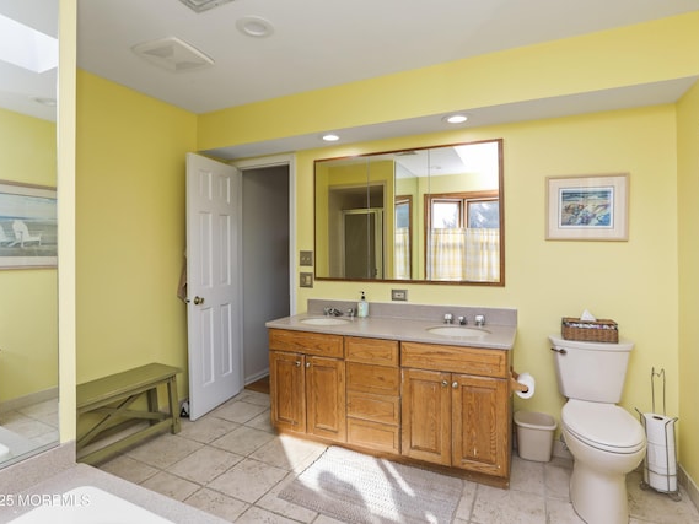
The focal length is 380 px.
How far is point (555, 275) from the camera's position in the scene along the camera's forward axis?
94.7 inches

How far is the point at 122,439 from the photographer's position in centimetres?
247

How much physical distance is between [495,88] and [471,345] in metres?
1.51

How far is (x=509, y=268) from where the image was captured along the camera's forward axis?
8.29ft

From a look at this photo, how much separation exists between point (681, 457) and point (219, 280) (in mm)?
3400

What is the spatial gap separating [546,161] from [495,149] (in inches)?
13.2

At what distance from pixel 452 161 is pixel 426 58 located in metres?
0.71

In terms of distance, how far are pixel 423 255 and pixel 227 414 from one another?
2047mm

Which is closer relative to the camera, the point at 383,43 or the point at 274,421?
the point at 383,43

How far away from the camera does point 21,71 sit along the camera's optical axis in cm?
125

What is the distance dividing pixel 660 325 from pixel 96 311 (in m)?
3.59

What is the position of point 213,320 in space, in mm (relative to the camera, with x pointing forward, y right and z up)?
(3233, -1152, -500)

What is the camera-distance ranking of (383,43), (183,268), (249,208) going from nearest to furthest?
(383,43) < (183,268) < (249,208)

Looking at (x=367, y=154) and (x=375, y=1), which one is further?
(x=367, y=154)

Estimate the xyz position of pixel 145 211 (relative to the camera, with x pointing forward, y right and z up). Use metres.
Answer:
(2.93, -1.55, 0.39)

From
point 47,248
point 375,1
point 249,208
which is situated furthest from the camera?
point 249,208

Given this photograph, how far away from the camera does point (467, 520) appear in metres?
1.82

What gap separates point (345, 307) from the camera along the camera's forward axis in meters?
3.06

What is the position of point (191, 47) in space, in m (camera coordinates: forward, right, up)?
(2.20, -0.91, 1.24)

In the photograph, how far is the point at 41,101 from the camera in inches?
49.1

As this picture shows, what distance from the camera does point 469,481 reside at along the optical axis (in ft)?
7.02

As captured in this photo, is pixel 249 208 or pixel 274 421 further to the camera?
pixel 249 208

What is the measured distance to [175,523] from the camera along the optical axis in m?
0.92
